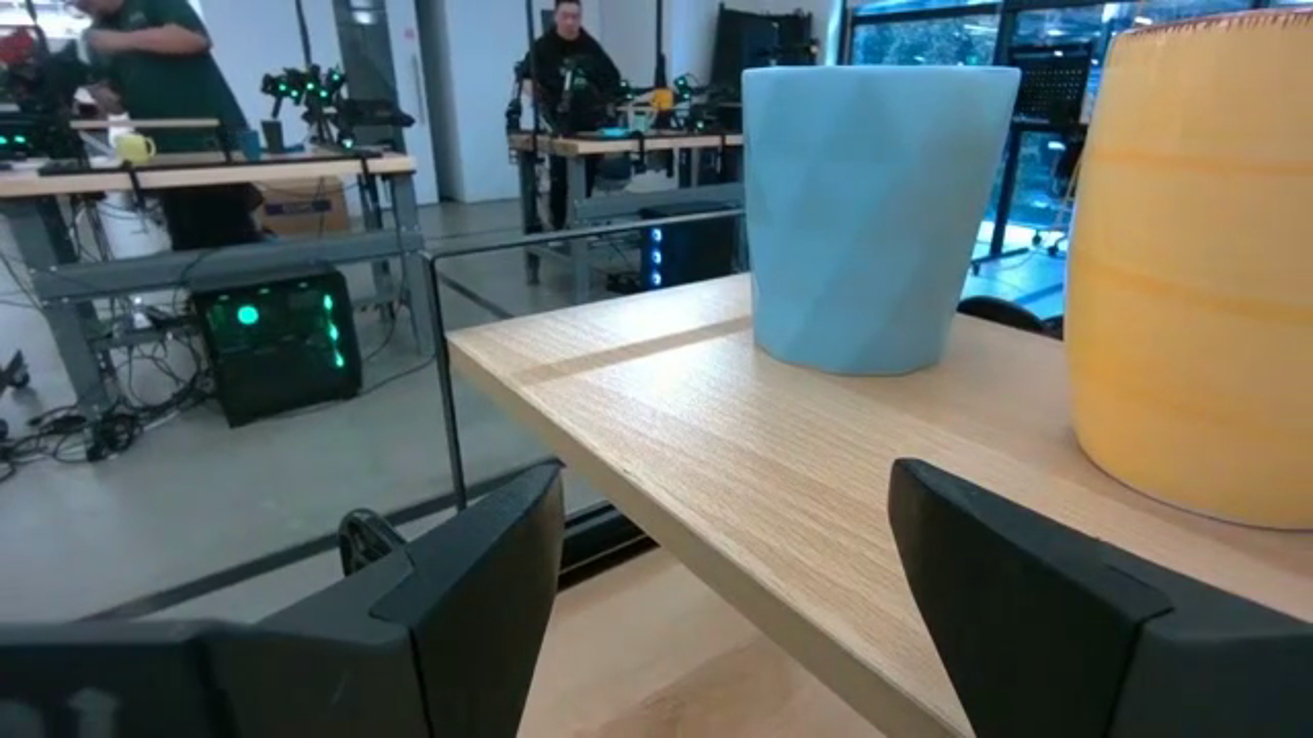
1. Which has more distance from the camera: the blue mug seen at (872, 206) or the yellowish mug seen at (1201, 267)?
the blue mug
